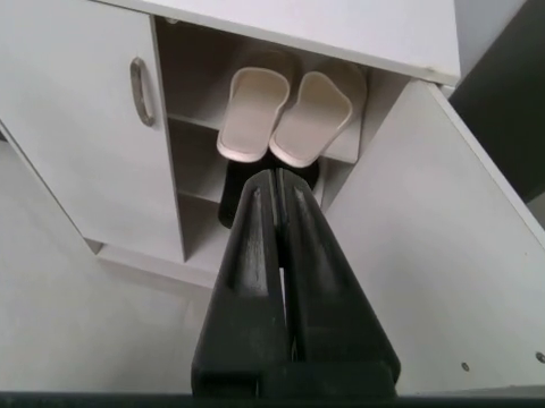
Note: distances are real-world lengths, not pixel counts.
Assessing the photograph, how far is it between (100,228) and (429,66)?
77.6 centimetres

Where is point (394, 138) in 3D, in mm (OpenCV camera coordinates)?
(158, -86, 494)

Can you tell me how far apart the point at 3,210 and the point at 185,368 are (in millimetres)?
685

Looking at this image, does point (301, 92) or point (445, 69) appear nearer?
point (445, 69)

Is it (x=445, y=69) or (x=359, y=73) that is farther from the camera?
(x=359, y=73)

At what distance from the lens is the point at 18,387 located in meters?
0.83

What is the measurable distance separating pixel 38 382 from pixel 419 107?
101.0 centimetres

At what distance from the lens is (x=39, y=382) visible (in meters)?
0.85

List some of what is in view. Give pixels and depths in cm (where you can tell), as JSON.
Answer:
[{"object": "open door", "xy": [457, 227]}, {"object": "white slippers", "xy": [311, 120], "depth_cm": 55.0}, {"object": "black slippers", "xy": [227, 198]}]

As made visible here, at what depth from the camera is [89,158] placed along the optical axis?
0.63 metres

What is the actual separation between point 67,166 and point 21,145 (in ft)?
0.27

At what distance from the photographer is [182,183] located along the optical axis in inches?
29.74

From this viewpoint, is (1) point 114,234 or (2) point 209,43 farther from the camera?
(1) point 114,234

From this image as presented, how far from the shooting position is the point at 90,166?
65.0 cm

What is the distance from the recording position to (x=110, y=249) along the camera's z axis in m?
0.99

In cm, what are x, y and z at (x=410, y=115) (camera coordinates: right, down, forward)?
(16.3, -10.7, 45.2)

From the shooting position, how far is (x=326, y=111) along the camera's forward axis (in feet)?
1.82

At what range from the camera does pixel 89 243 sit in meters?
0.97
